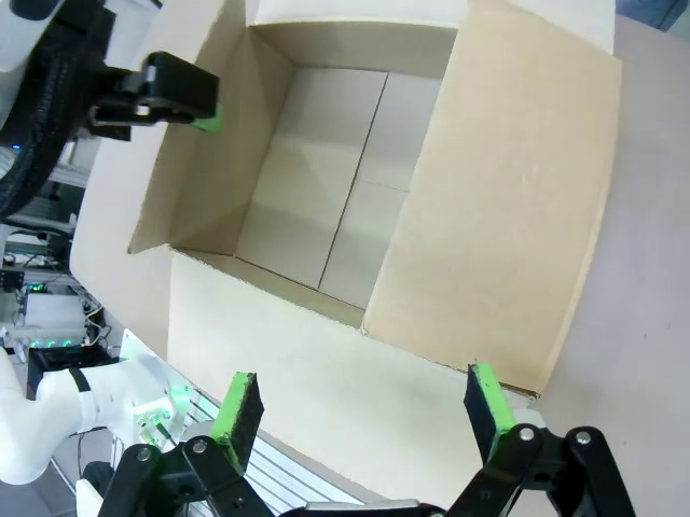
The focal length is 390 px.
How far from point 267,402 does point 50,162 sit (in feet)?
0.831

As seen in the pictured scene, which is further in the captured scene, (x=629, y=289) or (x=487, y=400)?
(x=629, y=289)

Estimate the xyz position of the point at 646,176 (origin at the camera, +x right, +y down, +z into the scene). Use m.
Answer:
(0.272, -0.083, 0.271)

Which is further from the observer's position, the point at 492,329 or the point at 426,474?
the point at 426,474

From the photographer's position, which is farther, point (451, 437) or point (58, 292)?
point (58, 292)

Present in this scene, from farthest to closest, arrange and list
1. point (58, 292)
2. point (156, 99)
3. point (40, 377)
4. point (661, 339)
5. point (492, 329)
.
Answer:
point (58, 292) > point (40, 377) > point (661, 339) > point (492, 329) > point (156, 99)

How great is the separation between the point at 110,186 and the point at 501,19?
643mm

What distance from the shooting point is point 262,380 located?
32.0 centimetres

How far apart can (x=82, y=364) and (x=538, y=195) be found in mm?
2138

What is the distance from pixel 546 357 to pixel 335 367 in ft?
0.489

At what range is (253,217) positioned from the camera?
439mm

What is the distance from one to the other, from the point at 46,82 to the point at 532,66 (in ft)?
0.891

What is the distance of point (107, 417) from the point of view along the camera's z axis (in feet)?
1.805

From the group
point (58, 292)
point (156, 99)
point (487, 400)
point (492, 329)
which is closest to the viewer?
point (487, 400)

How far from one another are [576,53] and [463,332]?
0.649 feet

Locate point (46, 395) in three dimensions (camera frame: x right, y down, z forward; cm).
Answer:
(-45.8, 19.6, 44.8)

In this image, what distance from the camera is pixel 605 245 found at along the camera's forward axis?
0.287 m

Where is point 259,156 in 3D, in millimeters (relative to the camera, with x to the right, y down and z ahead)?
(-99, -128, 428)

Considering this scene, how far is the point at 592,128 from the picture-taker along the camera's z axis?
0.654ft

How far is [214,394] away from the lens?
35.2 cm

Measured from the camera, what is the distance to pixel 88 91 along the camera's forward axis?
0.161 metres

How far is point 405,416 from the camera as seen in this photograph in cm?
26.1

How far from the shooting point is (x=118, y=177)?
0.579m
